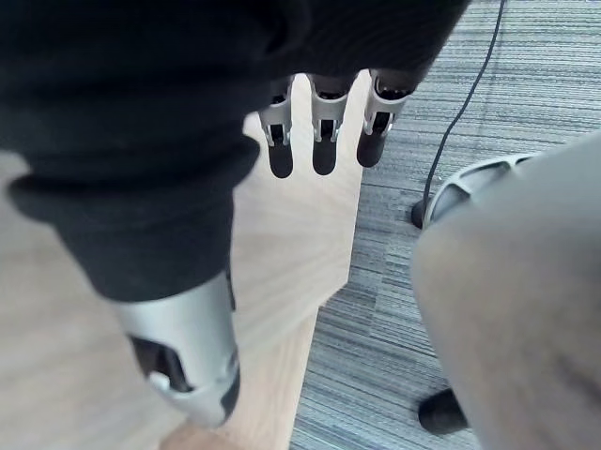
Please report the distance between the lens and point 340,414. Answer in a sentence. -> Point 340,414 has a depth from the camera of 626 mm.
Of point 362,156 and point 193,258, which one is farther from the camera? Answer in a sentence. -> Comparing point 362,156 and point 193,258, the more distant object is point 362,156.
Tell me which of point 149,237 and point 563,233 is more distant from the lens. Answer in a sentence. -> Of point 149,237 and point 563,233, the more distant from the viewpoint is point 563,233.
